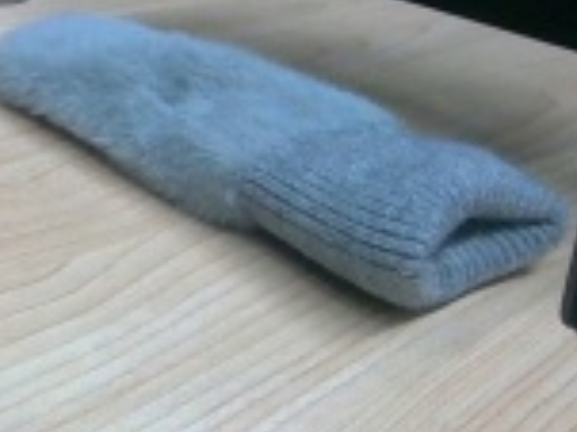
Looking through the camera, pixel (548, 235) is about 10.8 in away.
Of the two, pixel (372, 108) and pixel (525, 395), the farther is pixel (372, 108).
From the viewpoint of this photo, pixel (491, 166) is 10.2 in away.
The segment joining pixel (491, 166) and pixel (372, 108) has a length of 2.3 in.
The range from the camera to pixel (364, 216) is 9.5 in.
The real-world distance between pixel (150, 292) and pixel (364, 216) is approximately 2.5 in.
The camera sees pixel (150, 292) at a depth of 9.1 in.
